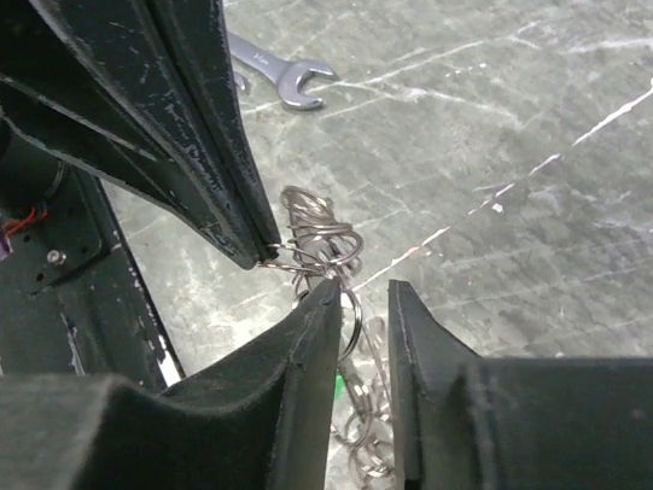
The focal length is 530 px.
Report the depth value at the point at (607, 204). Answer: 13.8 inches
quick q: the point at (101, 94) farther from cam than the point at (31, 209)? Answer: nope
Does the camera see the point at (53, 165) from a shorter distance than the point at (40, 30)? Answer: nope
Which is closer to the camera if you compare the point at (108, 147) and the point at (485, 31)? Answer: the point at (108, 147)
